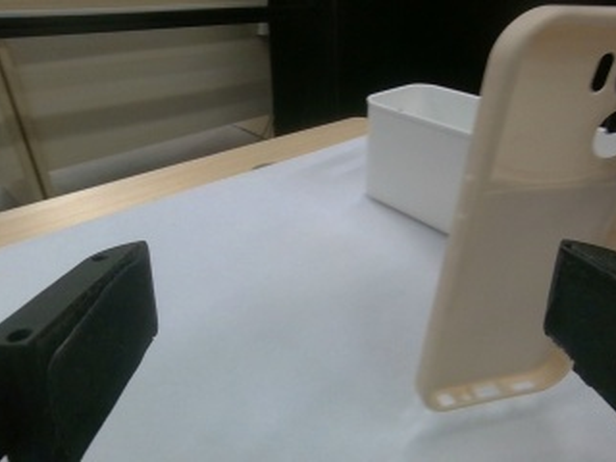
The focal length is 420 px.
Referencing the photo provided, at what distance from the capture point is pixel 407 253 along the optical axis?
332mm

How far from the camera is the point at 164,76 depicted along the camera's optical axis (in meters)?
1.449

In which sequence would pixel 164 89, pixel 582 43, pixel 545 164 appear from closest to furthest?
pixel 582 43, pixel 545 164, pixel 164 89

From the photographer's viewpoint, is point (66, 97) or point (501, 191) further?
point (66, 97)

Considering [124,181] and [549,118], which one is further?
[124,181]

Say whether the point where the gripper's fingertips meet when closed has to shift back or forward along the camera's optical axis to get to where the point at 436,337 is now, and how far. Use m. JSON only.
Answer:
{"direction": "forward", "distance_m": 0.059}

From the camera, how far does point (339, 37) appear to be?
1.350 m

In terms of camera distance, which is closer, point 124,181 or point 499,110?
point 499,110

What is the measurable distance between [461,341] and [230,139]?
5.888 ft

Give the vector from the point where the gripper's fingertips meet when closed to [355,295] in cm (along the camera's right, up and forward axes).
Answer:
(2.3, -3.8, 17.5)

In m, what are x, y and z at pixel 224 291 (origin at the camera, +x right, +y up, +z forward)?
(-0.057, -0.041, 0.284)

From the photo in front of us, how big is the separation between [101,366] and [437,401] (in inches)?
6.34

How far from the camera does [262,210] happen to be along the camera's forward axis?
37.5cm

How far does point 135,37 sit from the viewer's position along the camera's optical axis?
4.355ft

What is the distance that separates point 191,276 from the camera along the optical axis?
0.295m

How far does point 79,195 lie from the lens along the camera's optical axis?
417mm

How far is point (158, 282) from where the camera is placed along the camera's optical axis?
0.288m

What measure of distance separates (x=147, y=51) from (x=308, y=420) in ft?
4.777

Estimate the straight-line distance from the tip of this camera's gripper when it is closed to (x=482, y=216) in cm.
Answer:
6.3

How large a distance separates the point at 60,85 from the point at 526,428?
1435 mm

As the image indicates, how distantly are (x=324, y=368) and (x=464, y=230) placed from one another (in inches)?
4.95

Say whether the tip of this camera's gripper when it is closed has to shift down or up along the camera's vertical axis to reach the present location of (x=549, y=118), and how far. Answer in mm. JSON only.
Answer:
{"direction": "up", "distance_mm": 43}

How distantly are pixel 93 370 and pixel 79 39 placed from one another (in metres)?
1.443

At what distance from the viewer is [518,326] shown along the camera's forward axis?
0.184 m

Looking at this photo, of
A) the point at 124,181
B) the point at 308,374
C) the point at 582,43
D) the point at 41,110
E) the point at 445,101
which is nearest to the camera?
the point at 582,43

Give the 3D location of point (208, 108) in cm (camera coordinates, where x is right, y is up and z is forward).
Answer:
(-38.9, 48.0, 162.9)

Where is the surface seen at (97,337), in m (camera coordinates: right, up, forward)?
(-0.036, -0.018, 0.070)
